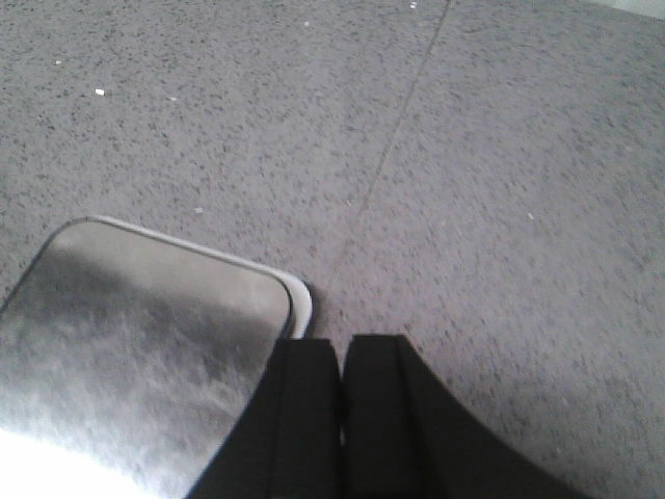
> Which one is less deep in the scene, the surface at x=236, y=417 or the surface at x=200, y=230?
surface at x=236, y=417
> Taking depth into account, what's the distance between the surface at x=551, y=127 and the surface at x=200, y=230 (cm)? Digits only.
24.3
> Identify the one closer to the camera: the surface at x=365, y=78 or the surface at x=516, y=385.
surface at x=516, y=385
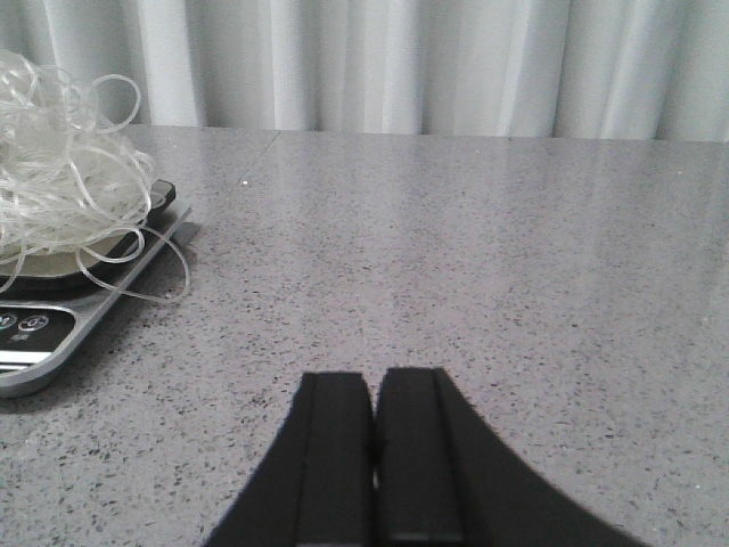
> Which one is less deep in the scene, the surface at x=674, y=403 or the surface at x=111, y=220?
surface at x=674, y=403
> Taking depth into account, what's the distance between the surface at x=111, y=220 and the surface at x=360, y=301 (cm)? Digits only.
14.0
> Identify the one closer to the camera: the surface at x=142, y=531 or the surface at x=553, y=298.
surface at x=142, y=531
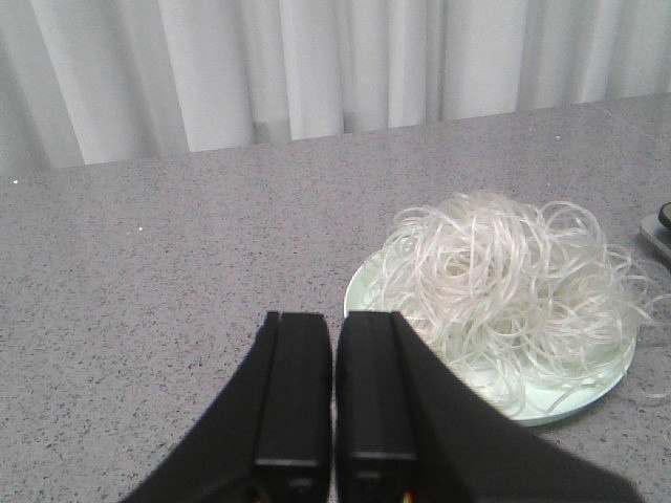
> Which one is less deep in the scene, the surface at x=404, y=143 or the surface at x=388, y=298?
surface at x=388, y=298
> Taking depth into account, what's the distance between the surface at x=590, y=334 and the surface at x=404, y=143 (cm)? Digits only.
38.1
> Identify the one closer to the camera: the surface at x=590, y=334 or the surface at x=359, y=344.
surface at x=359, y=344
